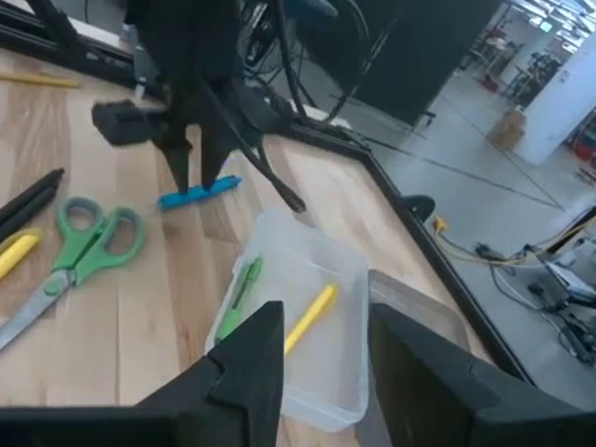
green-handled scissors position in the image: (78, 261)
